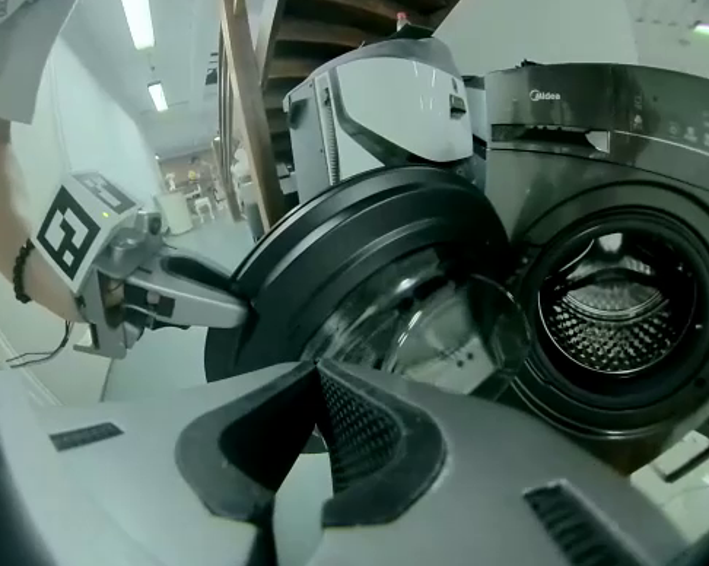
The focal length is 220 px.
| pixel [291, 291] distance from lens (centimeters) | 18.6 |
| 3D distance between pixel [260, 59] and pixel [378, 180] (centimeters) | 151.4 |
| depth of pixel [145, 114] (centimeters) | 190.3 |
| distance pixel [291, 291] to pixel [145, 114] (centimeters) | 446.5 |
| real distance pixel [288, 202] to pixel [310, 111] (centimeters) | 107.2 |
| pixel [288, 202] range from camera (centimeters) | 164.7 |
